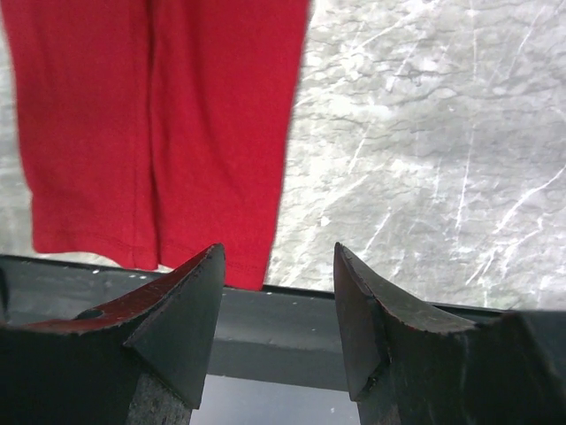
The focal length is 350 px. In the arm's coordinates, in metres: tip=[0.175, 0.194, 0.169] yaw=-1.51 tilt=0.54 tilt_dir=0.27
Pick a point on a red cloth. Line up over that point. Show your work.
Red cloth: pixel (154, 104)
Spot straight below the gripper: (309, 168)
Error right in the image ≈ -0.130 m
Error up in the image ≈ 0.054 m
Image right, in the arm's axes = (cos(yaw), sin(yaw)) = (cos(-1.51), sin(-1.51)) = (0.061, -0.998)
Image up, in the arm's axes = (-sin(yaw), cos(yaw)) = (0.998, 0.061)
Move = error right * image right + error up * image up = -0.130 * (0.061, -0.998) + 0.054 * (0.998, 0.061) = (0.046, 0.133) m
Target = tip + move = (0.175, 0.194) + (0.046, 0.133) = (0.221, 0.327) m
Distance to move = sqrt(0.046^2 + 0.133^2) = 0.141 m
Lined up before moving (within 0.02 m)? 0.141 >= 0.02, so no
